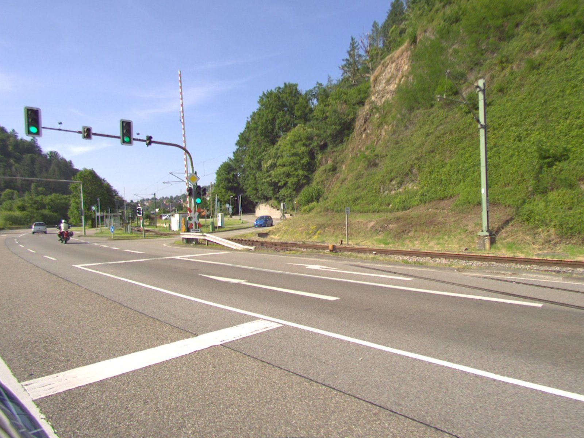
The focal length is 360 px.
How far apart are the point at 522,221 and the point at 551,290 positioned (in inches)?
404

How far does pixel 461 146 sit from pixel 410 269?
57.8 feet

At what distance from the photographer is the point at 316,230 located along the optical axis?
96.1 feet

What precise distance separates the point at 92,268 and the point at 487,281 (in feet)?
45.7

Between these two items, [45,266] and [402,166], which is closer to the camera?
[45,266]

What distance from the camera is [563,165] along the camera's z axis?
1809 centimetres

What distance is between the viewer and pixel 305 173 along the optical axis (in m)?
69.2

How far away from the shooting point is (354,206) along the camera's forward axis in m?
30.9

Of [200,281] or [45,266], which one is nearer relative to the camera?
[200,281]

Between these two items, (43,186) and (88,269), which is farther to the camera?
(43,186)

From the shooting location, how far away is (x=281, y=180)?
70127 mm

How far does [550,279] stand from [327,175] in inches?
2240

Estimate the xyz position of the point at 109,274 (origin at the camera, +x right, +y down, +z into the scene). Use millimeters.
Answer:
(-6227, 1841, 12534)

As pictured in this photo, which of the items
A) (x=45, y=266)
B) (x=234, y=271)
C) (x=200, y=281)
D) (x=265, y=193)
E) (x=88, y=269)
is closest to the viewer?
(x=200, y=281)

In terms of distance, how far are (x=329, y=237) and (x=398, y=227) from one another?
19.5 feet

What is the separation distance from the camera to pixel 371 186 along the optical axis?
1213 inches

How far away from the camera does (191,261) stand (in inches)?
640

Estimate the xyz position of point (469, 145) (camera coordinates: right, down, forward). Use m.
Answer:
(12.43, -4.98, 25.31)

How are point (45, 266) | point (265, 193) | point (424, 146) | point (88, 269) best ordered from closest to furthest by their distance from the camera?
point (88, 269), point (45, 266), point (424, 146), point (265, 193)

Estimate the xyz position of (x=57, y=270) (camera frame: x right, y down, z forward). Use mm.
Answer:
(-9094, 1928, 14210)

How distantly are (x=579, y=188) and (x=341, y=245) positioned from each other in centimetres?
1226

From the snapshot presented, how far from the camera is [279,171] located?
73.8m

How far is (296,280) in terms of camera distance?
10309mm
